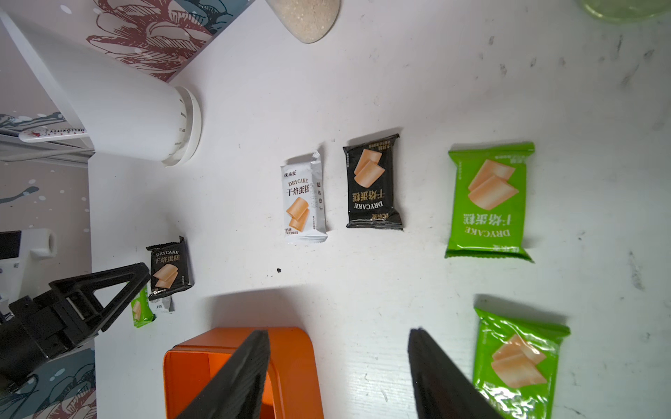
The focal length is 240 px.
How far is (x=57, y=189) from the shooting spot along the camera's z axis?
0.568 m

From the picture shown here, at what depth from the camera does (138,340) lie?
0.432 m

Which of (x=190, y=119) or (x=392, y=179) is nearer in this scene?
(x=392, y=179)

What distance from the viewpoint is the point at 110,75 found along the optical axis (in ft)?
0.885

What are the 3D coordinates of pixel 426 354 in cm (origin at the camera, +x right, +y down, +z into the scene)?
(3.0, 4.6, 7.9)

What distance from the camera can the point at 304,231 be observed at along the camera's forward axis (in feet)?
0.798

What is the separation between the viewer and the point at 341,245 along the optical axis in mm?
238

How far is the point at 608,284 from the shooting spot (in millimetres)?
147

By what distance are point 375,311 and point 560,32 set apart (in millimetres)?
242

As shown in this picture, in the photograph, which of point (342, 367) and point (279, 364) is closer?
point (279, 364)

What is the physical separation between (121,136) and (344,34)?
28.7 cm

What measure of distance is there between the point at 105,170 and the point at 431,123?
0.689 meters

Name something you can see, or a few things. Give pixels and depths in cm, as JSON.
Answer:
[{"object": "storage box", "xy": [294, 362], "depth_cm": 22.3}]

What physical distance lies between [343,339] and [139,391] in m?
0.450

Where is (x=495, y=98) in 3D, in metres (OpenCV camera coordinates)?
(0.121, -0.078, 0.179)

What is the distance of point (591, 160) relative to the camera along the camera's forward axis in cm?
15.2

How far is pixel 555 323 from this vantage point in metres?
0.158

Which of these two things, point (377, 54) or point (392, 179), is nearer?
point (392, 179)
